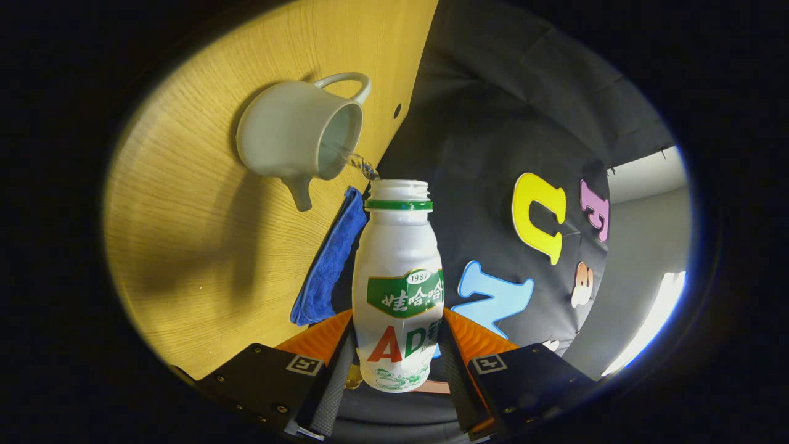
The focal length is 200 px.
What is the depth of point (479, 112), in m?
0.519
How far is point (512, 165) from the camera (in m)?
0.565
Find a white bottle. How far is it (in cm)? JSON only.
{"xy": [398, 273], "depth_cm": 9.3}
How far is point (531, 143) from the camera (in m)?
0.542
